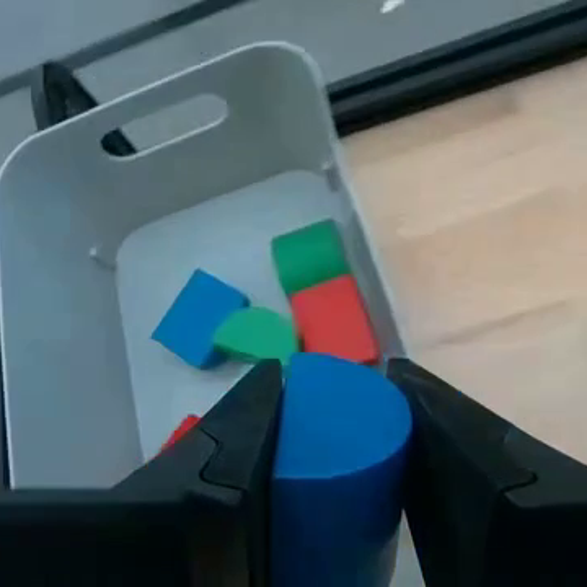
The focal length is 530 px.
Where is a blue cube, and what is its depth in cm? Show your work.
Position in the image: (196, 315)
Edges: (180, 357), (228, 285)
Size in the image = sqrt((228 - 180)^2 + (357 - 285)^2) = 87 px
Actual size: about 3.8 cm
Distance = focal length * actual size / size in the image = 530 * 3.8 / 87 = 23.1 cm
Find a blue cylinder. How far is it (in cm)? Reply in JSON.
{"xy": [331, 447], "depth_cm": 7.9}
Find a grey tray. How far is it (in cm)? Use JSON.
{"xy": [66, 294], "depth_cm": 23.0}
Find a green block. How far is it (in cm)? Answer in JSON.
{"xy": [308, 253], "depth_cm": 23.2}
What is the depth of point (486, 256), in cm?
23.3
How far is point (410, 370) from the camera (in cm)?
9.6
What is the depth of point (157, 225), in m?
0.277
